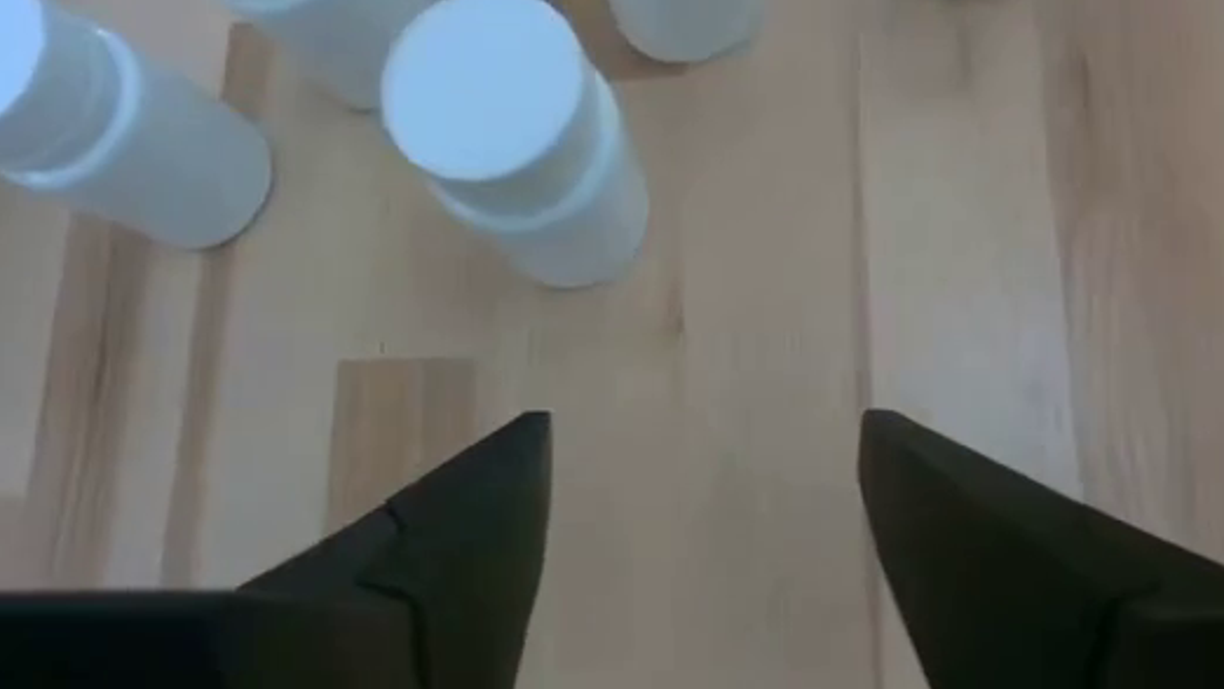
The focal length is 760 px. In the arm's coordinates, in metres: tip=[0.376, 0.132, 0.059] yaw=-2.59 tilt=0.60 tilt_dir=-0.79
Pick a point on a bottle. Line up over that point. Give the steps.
Bottle: at (15, 83)
Where the gripper would land: (729, 453)
Error right in the image ≈ -0.131 m
Error up in the image ≈ 0.066 m
Image right, in the arm's axes = (cos(yaw), sin(yaw)) = (cos(-2.59), sin(-2.59)) = (-0.852, -0.524)
Image up, in the arm's axes = (-sin(yaw), cos(yaw)) = (0.524, -0.852)
Move = error right · image right + error up · image up = -0.131 · (-0.852, -0.524) + 0.066 · (0.524, -0.852) = (0.146, 0.012) m
Target = tip + move = (0.376, 0.132) + (0.146, 0.012) = (0.522, 0.144) m
Length of the move = √(0.146² + 0.012²) = 0.146 m
Already lined up (within 0.02 m)? 0.146 ≥ 0.02, so no
